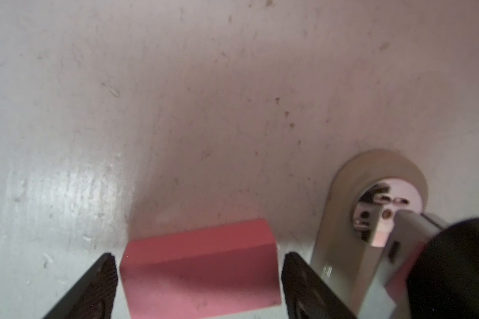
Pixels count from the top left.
Input: Tell me the end-effector-frame translation to the pink block seen at (200, 281). Use cm.
Output: 0.2 centimetres left, 0.4 centimetres down, 0.3 centimetres back
